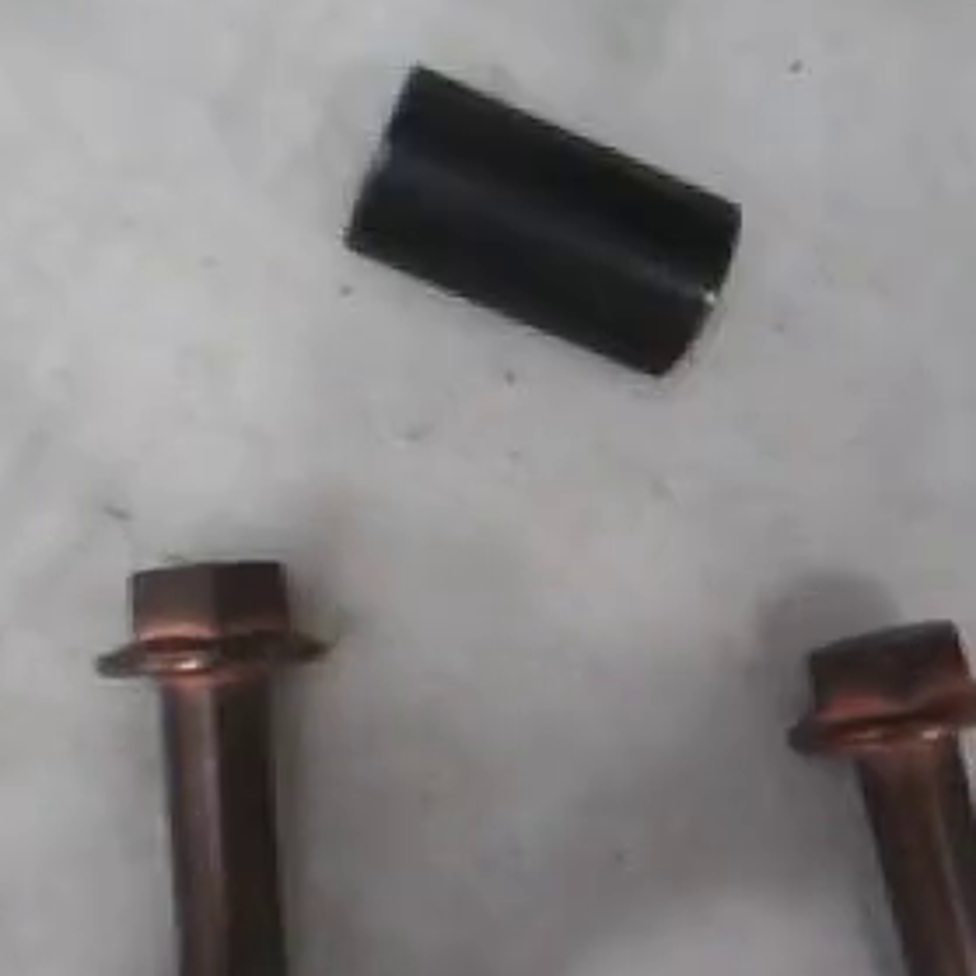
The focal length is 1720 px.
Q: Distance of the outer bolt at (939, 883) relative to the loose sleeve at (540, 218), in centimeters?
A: 7 centimeters.
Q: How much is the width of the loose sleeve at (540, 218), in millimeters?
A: 17 millimeters.
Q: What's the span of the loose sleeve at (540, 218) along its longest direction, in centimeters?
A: 3 centimeters.
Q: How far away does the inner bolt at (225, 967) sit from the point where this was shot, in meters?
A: 0.14 meters.
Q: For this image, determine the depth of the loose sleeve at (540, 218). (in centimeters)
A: 15 centimeters.
